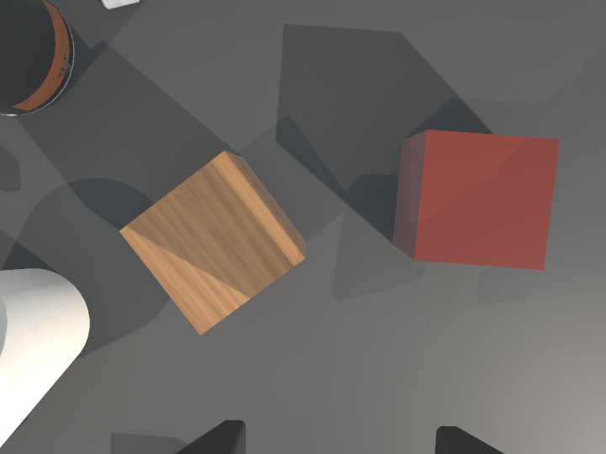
distance from point 168,88 to the block at 215,240 = 79 millimeters
distance from point 414,237 to point 104,0 = 154 millimeters
distance from point 544,399 to point 596,446 = 32 millimeters
distance from point 441,4 to point 171,55 = 114 millimeters
the block at 215,240 distance from viewpoint = 167 millimeters
distant one of point 414,237, point 544,399 = point 544,399
range to point 441,4 = 203 millimeters
